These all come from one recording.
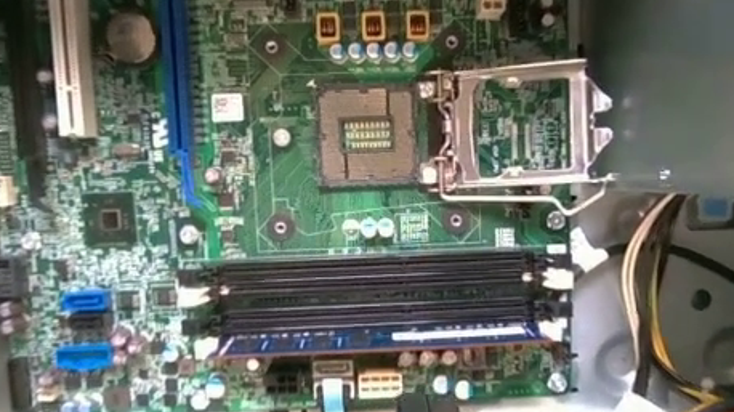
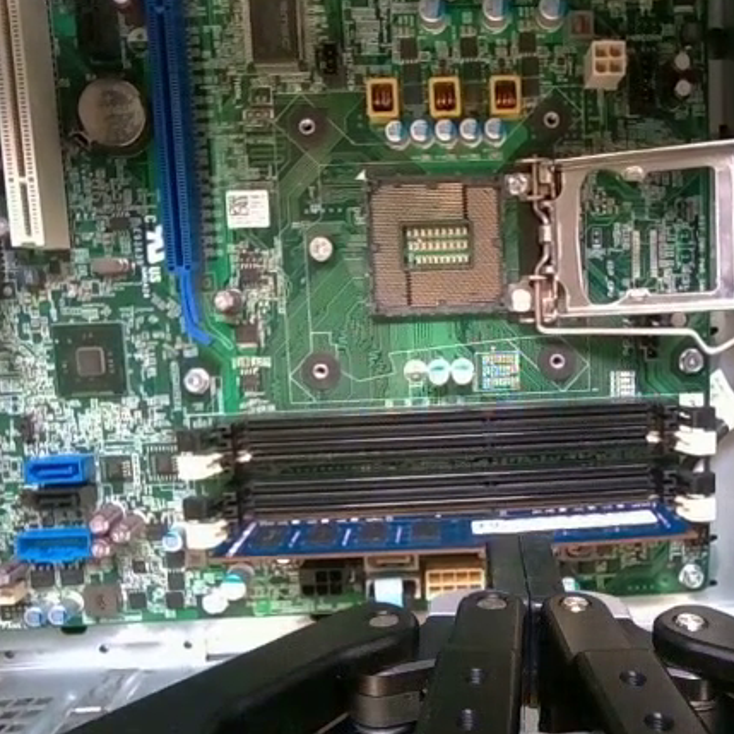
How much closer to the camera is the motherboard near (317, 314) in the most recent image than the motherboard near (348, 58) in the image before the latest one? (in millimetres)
52mm

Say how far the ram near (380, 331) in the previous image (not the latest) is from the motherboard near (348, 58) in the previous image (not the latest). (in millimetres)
115mm

